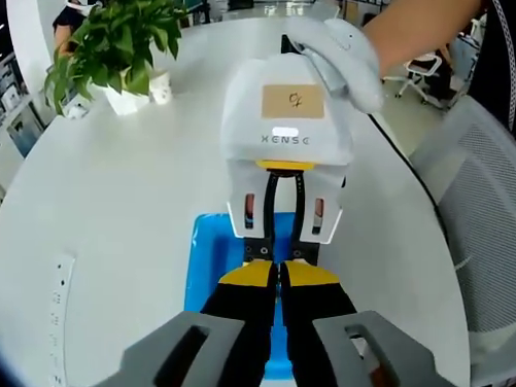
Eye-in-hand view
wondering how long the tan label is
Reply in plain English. The estimate for the length of the tan label is 1.0 in.
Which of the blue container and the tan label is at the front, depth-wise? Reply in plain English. Out of the blue container and the tan label, closest to the camera is the tan label.
